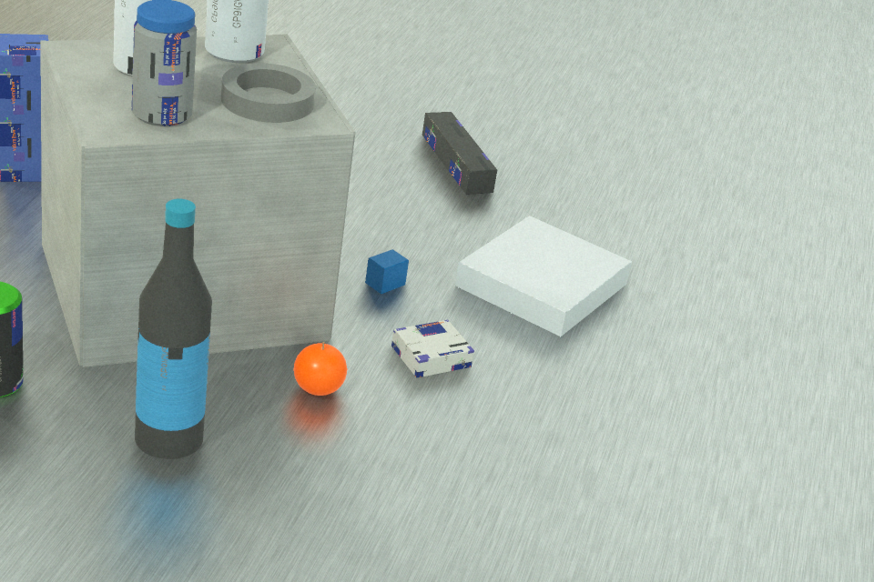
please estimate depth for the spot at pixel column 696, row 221 229 centimeters.
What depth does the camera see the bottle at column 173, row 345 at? 157 centimeters.
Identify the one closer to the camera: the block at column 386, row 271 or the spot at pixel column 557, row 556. The spot at pixel column 557, row 556.
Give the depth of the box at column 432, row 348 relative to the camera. 186 centimeters.
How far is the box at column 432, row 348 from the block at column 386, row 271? 17 centimeters.
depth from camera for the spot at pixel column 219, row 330 182 centimeters.
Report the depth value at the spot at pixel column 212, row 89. 178 centimeters.
